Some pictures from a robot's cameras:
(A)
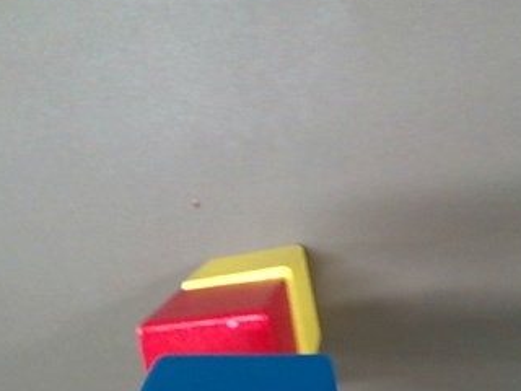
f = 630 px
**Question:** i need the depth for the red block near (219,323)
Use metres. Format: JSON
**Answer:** {"estimate_m": 0.216}

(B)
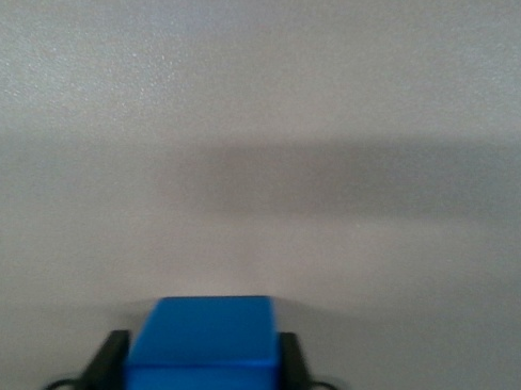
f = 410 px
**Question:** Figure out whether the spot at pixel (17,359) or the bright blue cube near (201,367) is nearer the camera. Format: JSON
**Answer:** {"estimate": "bright blue cube near (201,367)"}

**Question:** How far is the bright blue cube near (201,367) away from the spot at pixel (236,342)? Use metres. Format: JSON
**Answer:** {"estimate_m": 0.016}

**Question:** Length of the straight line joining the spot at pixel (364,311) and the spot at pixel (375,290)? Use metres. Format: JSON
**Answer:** {"estimate_m": 0.010}

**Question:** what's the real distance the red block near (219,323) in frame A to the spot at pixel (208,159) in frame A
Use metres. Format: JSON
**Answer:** {"estimate_m": 0.114}

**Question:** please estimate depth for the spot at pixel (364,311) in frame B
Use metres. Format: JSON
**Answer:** {"estimate_m": 0.170}

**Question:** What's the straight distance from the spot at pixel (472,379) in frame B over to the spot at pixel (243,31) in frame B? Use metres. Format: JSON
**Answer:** {"estimate_m": 0.169}

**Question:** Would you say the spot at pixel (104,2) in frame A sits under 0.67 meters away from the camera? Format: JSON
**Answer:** {"estimate": true}

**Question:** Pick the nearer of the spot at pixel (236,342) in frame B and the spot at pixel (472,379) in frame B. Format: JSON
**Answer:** {"estimate": "spot at pixel (236,342) in frame B"}

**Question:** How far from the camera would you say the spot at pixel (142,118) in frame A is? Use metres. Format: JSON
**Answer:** {"estimate_m": 0.314}

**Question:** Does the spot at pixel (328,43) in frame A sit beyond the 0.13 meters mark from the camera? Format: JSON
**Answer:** {"estimate": true}

